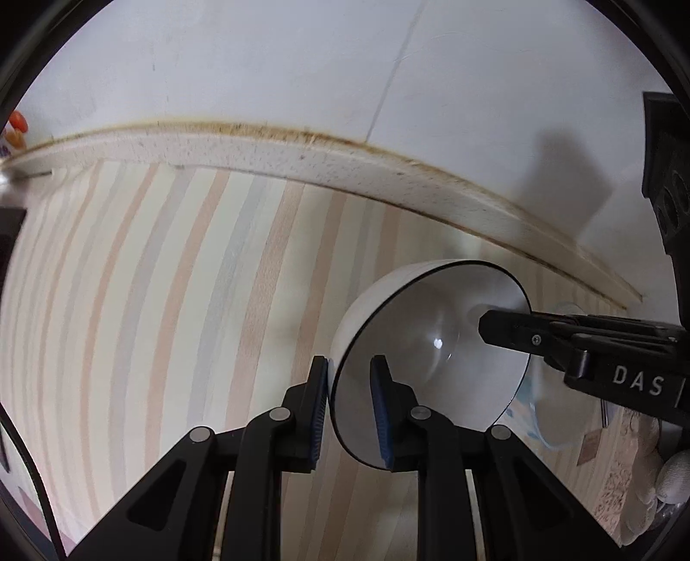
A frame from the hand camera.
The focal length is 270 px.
point (305, 436)/point (303, 516) farther from lens: point (303, 516)
point (340, 479) distance from viewpoint (inches): 6.5
Euclidean distance point (305, 436) to point (340, 479) (inches): 5.3
point (227, 95) vs point (554, 277) nearer camera: point (227, 95)
distance camera to point (392, 465) (inches): 2.6
estimated depth of point (377, 159) (inches): 7.9
